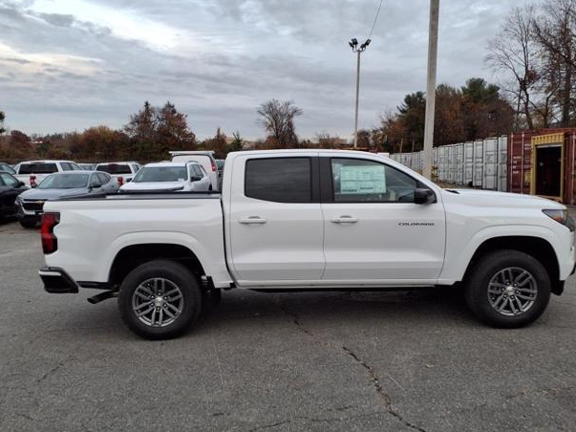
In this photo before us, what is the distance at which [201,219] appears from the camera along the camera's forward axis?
4837mm

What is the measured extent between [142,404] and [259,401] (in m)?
0.85

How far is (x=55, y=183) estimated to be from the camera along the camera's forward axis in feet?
48.5

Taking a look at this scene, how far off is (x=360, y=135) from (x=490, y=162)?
54874 millimetres

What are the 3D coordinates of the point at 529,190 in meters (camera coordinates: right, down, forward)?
(9.36, -0.98, 19.12)

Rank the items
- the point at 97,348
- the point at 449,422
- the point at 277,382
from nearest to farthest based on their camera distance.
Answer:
1. the point at 449,422
2. the point at 277,382
3. the point at 97,348

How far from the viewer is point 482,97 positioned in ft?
223

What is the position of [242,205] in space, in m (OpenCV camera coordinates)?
(-0.46, -0.11, 4.93)

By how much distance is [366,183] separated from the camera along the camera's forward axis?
16.6 ft

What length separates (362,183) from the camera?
507cm

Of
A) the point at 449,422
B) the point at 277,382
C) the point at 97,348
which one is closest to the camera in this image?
the point at 449,422

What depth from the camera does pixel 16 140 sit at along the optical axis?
256 ft

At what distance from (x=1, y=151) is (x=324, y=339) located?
62794 mm

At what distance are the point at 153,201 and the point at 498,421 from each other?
3510 mm

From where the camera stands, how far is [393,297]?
20.8 feet

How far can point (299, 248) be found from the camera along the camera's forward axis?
4.93 meters

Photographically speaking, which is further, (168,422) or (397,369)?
(397,369)

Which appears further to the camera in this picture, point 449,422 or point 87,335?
point 87,335

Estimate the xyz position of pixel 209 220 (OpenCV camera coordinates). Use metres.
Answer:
(-0.77, 0.04, 4.84)

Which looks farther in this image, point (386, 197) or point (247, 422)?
point (386, 197)

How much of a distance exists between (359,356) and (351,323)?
2.97ft

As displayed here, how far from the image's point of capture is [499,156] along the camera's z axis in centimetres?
2284

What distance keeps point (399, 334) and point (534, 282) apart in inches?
56.8
